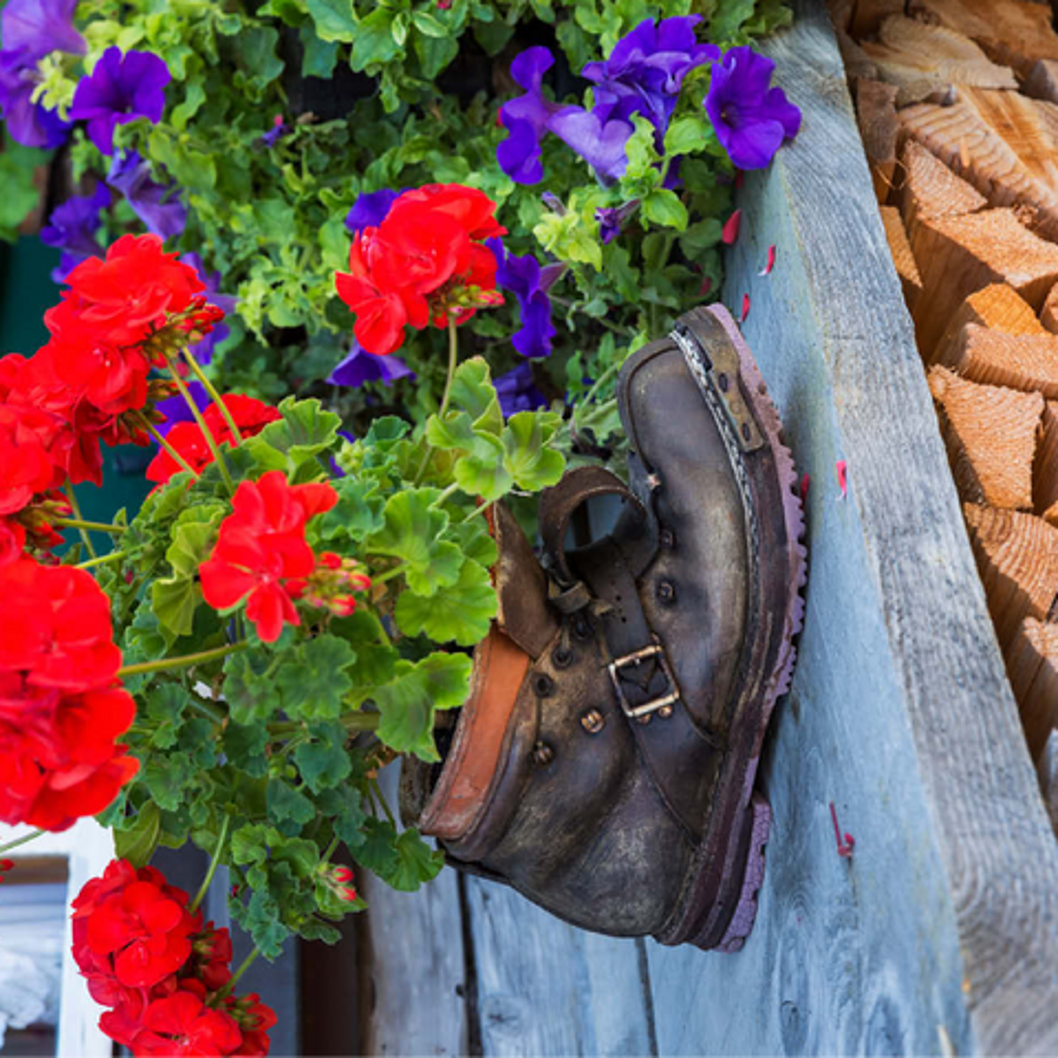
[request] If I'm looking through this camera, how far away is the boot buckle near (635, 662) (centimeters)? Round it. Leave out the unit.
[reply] 89
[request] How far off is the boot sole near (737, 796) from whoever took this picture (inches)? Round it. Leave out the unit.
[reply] 36
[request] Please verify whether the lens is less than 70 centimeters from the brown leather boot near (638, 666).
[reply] no
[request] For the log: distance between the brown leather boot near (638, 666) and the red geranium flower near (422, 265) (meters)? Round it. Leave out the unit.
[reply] 0.21
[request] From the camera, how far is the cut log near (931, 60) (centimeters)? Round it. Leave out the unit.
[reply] 108
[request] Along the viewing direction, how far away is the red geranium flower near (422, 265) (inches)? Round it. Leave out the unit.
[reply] 32
